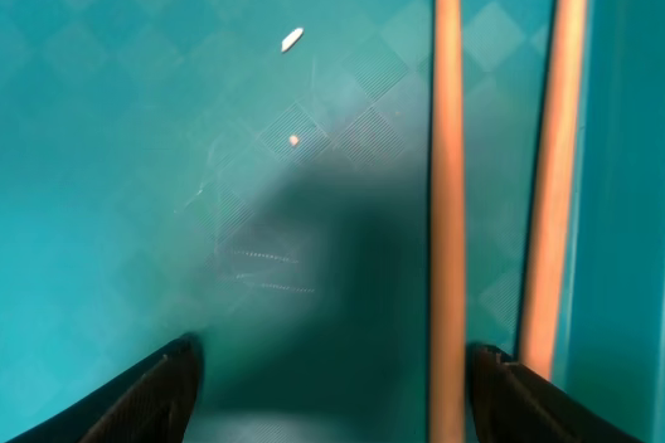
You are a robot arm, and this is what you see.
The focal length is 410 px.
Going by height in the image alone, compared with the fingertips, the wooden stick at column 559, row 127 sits higher.
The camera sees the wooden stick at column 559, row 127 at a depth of 3.6 in.
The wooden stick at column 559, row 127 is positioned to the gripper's right.
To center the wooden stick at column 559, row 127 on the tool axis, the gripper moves 2.0 in right and 2.0 in up.
